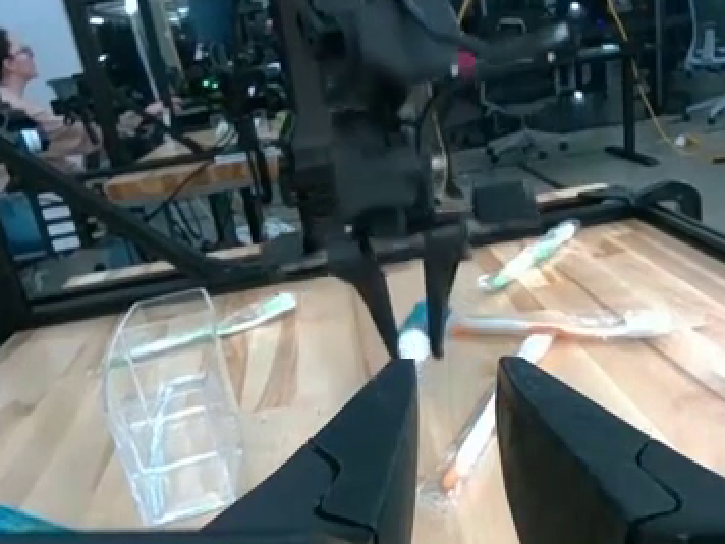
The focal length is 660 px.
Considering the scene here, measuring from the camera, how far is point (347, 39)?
373 millimetres

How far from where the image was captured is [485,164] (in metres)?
4.682

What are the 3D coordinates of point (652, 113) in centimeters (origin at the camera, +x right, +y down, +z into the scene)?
(217.5, -119.0, 485.4)

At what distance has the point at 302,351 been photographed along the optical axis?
58.2 centimetres

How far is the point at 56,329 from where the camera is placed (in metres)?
0.746

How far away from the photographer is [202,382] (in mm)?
561

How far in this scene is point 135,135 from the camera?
203.6 cm

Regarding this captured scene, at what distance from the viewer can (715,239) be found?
63.3cm

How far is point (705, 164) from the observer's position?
4.032 metres

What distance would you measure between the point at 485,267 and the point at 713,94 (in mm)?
5155

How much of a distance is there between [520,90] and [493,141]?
0.533 metres

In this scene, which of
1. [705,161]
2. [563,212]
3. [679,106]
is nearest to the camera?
[563,212]

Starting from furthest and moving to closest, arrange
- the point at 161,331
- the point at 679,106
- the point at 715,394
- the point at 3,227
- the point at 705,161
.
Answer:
the point at 679,106 → the point at 705,161 → the point at 3,227 → the point at 161,331 → the point at 715,394

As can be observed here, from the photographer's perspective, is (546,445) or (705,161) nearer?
(546,445)

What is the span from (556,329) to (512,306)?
7.4 centimetres

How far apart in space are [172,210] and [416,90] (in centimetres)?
151.2

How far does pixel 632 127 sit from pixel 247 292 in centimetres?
429.9

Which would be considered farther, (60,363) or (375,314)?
(60,363)

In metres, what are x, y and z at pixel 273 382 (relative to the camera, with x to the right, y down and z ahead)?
(-0.070, 0.088, 0.538)

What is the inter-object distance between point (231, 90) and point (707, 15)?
13.919 feet

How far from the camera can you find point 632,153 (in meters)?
4.376

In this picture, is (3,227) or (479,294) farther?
(3,227)

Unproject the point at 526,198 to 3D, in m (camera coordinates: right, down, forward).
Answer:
(0.105, -0.047, 0.419)
